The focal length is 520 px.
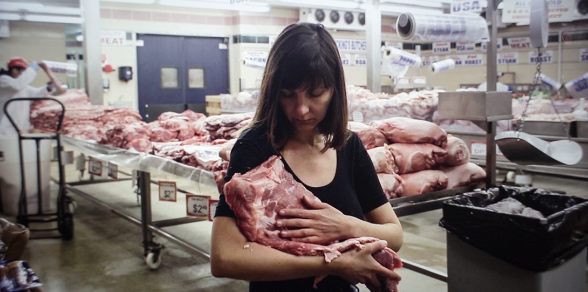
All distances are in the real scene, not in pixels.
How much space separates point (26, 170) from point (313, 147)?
5.21m

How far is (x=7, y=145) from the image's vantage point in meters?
5.63

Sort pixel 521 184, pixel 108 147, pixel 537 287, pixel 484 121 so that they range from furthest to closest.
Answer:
pixel 521 184
pixel 108 147
pixel 484 121
pixel 537 287

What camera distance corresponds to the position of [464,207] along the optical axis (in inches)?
97.4

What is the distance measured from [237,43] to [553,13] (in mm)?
6153

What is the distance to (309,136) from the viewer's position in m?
1.48

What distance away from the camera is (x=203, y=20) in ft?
36.4

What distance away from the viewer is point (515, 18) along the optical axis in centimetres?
764

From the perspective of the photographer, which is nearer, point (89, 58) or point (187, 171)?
point (187, 171)

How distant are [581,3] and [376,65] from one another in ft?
15.6

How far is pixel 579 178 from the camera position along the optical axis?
207 inches

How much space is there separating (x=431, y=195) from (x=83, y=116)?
462cm

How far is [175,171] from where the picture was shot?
3.62 m

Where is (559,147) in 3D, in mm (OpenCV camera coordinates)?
(1792, 7, 3518)

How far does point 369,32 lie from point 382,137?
239cm

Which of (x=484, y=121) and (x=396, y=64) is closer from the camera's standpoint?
(x=484, y=121)

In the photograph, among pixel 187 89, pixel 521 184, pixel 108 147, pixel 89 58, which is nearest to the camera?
pixel 108 147

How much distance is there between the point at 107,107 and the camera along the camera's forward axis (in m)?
6.78

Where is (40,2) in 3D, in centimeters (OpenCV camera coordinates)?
(-494, -280, 1016)

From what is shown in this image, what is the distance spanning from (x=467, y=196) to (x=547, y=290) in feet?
2.01

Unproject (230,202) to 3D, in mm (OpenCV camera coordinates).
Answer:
(-159, 142, 1307)

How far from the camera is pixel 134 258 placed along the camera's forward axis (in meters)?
4.72

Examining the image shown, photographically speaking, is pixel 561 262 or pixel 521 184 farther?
pixel 521 184
